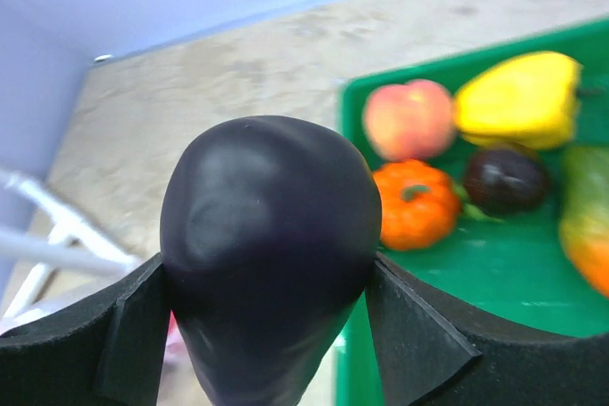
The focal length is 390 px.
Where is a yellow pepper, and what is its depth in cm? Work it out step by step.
Location: (524, 99)
Edge pixels: (513, 140), (519, 55)
Apparent span = √((519 - 513)² + (140 - 55)²) = 85 px
Physical span ≈ 7.0 cm
Depth = focal length × physical span / apparent span = 390 × 7.0 / 85 = 32.1 cm
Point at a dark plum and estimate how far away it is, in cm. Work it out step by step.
Location: (508, 179)
Edge pixels: (499, 146), (512, 214)
Apparent span = √((512 - 499)² + (214 - 146)²) = 69 px
Physical span ≈ 5.4 cm
Depth = focal length × physical span / apparent span = 390 × 5.4 / 69 = 30.5 cm
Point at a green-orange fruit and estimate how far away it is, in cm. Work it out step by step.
Location: (607, 229)
Edge pixels: (602, 146), (602, 294)
Apparent span = 294 - 146 = 148 px
Physical span ≈ 10.6 cm
Depth = focal length × physical span / apparent span = 390 × 10.6 / 148 = 27.9 cm
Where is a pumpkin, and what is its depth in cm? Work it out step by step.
Location: (417, 204)
Edge pixels: (414, 159), (424, 247)
Apparent span = √((424 - 414)² + (247 - 159)²) = 89 px
Physical span ≈ 7.7 cm
Depth = focal length × physical span / apparent span = 390 × 7.7 / 89 = 33.7 cm
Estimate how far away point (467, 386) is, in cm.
7.0
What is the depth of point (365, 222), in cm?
12.1
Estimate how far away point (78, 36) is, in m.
0.75
